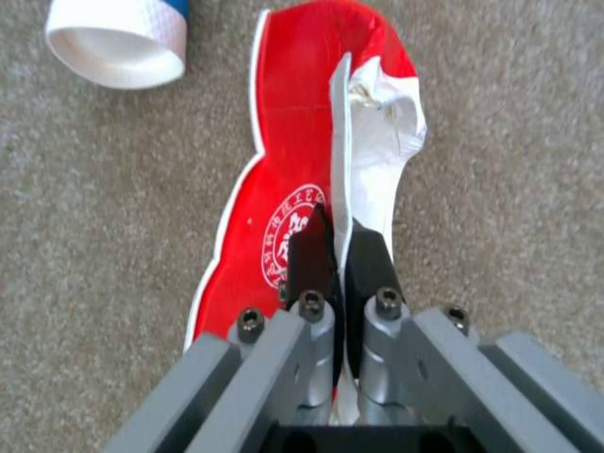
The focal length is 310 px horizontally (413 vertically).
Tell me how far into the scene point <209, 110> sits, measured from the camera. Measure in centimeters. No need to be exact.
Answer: 18 cm
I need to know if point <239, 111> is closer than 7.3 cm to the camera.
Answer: nope
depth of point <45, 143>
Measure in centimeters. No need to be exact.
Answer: 18 cm
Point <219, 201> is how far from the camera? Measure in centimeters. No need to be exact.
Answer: 17 cm
